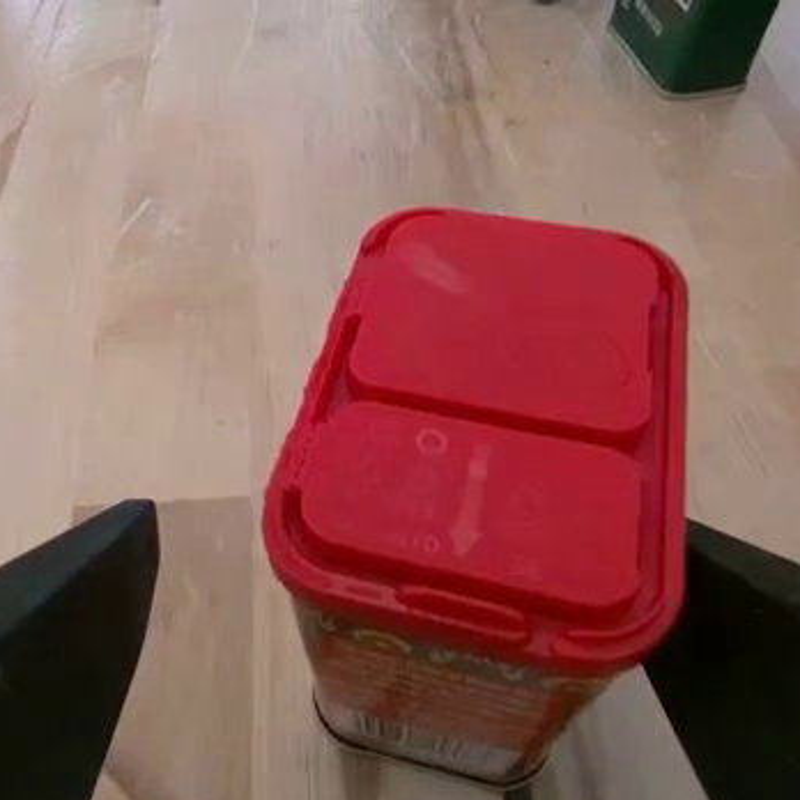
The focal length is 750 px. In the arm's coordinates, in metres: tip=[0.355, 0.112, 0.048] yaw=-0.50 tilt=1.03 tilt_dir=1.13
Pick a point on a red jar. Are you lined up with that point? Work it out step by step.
Red jar: pixel (479, 497)
Going straight down, the gripper lands at: (394, 544)
Error right in the picture ≈ 0.009 m
Error up in the picture ≈ -0.010 m (as if seen from straight overhead; perspective puts the point's pixel above the landing spot)
Picture right, in the arm's axes = (cos(yaw), sin(yaw)) = (cos(-0.50), sin(-0.50)) = (0.878, -0.479)
Picture up, in the arm's axes = (-sin(yaw), cos(yaw)) = (0.479, 0.878)
Move = error right × picture right + error up × picture up = 0.009 × (0.878, -0.479) + (-0.010) × (0.479, 0.878) = (0.003, -0.013) m
Target = tip + move = (0.355, 0.112) + (0.003, -0.013) = (0.358, 0.099) m
Distance to move = √(0.003² + (-0.013)²) = 0.013 m
Lined up (within 0.02 m)? 0.013 < 0.02, so yes
